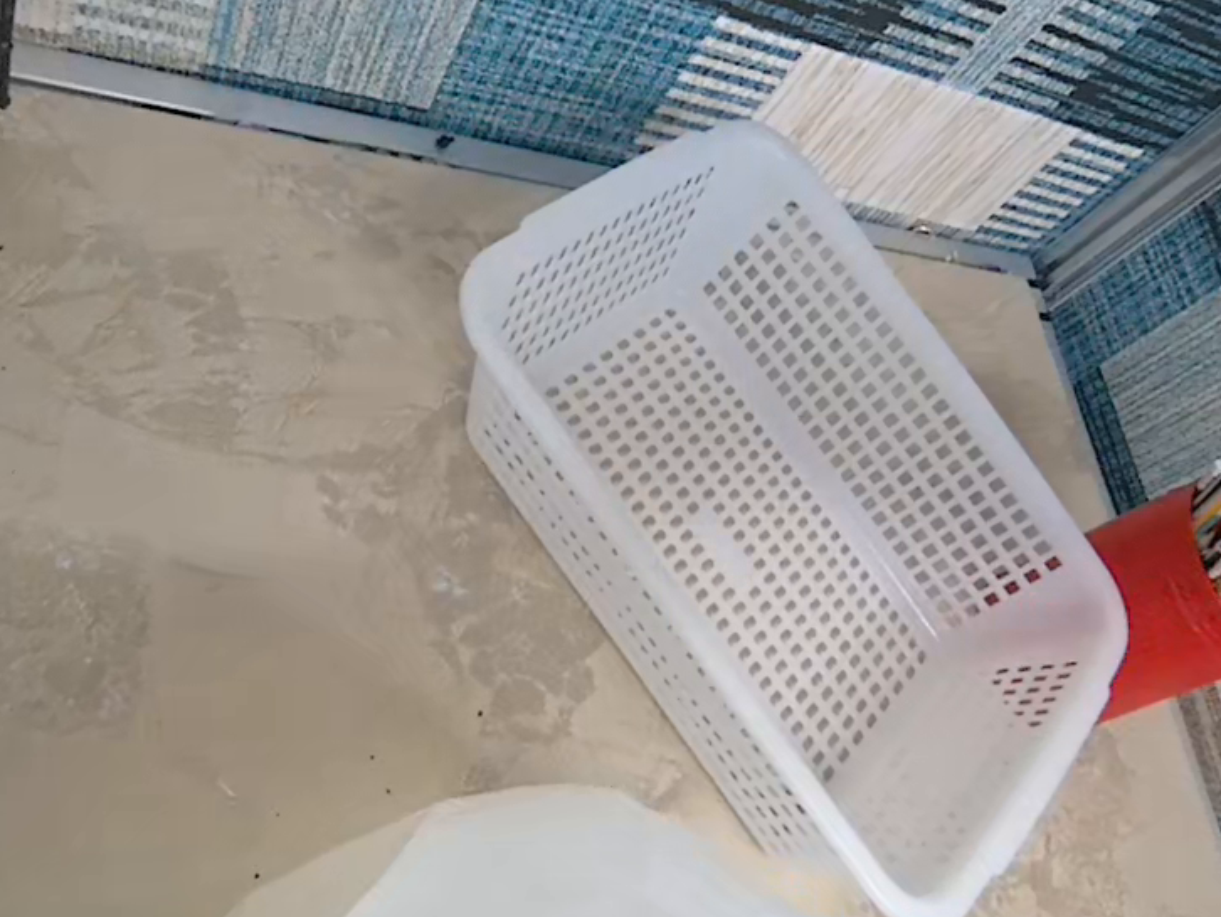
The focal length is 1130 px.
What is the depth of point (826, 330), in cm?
67.5
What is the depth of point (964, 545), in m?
0.68
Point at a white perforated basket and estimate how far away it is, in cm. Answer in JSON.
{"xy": [804, 527], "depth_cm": 68.8}
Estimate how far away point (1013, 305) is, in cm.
94.4
